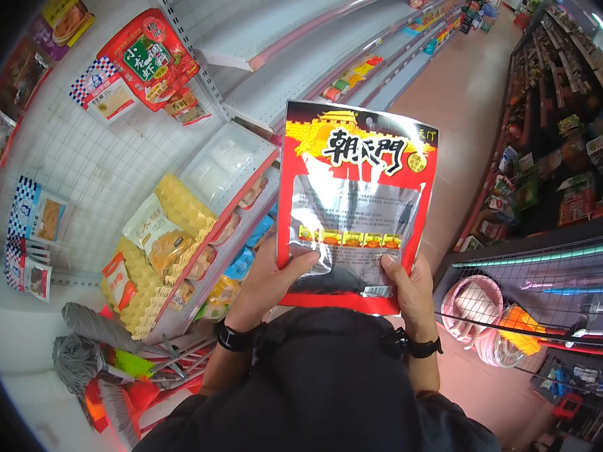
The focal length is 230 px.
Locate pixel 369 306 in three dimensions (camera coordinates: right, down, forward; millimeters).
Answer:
(95, 114, 303)

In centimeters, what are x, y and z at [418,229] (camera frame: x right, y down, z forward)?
(14.8, 0.4, 26.8)

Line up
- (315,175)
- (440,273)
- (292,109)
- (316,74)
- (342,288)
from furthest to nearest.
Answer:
(440,273)
(316,74)
(342,288)
(315,175)
(292,109)

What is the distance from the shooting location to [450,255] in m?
1.213

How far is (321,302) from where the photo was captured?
1.031 ft

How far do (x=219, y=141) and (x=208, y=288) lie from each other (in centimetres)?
65.9

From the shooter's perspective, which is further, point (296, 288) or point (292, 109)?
point (296, 288)

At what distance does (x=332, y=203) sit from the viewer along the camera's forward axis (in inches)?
10.21

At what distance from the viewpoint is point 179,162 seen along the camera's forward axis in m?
0.842

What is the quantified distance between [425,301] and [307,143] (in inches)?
9.69

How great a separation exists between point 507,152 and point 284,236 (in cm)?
178.0

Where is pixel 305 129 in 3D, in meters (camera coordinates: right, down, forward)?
(0.003, -0.107, 0.241)

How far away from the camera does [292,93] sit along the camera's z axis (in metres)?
0.710

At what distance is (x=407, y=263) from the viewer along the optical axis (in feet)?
0.933

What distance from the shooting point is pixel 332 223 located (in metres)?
0.263

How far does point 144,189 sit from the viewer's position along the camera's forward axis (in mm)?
771

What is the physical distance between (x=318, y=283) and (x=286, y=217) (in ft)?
0.298

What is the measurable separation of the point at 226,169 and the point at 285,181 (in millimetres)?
597

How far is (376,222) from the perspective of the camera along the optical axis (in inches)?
10.41

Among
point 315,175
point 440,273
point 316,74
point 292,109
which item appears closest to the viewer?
point 292,109

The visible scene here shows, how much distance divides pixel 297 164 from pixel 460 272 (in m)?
1.146

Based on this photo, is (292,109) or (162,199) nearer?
(292,109)

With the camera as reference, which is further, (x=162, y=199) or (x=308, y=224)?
(x=162, y=199)
